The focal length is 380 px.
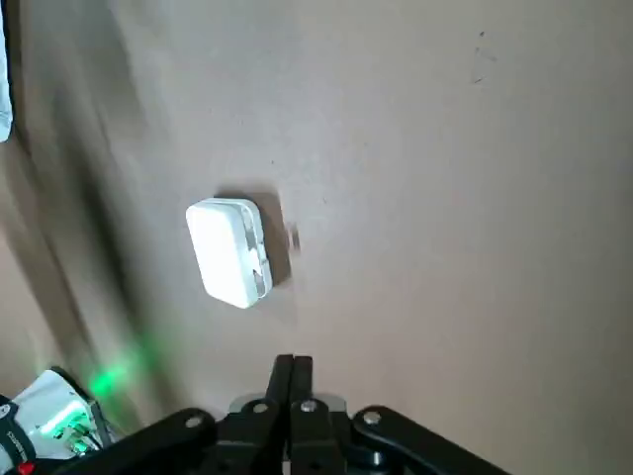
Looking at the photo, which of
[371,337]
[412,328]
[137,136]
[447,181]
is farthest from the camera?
[137,136]

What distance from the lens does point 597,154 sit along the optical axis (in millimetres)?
244

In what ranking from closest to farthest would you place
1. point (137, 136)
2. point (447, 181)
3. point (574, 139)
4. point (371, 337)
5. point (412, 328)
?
point (574, 139) → point (447, 181) → point (412, 328) → point (371, 337) → point (137, 136)

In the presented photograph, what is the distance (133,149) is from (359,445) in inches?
17.28

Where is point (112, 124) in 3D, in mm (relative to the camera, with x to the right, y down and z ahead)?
(-239, -133, 441)

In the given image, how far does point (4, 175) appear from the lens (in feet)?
1.982

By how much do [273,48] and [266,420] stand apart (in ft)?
0.971

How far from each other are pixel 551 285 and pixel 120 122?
460 millimetres

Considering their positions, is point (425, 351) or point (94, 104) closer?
point (425, 351)

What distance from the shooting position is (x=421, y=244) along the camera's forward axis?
0.326 m

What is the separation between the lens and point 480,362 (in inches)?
13.64

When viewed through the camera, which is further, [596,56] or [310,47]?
[310,47]

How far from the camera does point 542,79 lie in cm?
24.1

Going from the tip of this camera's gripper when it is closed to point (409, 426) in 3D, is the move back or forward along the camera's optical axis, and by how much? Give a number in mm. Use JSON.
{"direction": "back", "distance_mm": 57}

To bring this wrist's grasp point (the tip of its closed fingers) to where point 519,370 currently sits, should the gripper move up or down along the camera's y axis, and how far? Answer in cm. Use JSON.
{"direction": "down", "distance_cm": 6.0}

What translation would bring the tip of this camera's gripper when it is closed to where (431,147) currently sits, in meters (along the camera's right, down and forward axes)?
(0.095, -0.124, 0.134)

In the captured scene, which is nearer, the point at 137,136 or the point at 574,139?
the point at 574,139

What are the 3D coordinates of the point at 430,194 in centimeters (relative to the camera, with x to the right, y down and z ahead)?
(9.0, -3.6, 30.5)

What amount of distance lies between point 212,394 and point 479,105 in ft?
1.754

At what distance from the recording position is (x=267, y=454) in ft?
0.323

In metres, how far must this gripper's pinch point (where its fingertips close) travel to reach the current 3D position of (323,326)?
0.265

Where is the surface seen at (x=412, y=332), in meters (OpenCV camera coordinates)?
(0.091, 0.089, 0.366)

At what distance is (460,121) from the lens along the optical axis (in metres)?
0.273

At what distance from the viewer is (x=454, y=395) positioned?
37.4 cm

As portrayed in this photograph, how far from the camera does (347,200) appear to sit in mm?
341

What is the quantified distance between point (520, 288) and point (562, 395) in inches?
4.20

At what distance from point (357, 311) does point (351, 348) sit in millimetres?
52
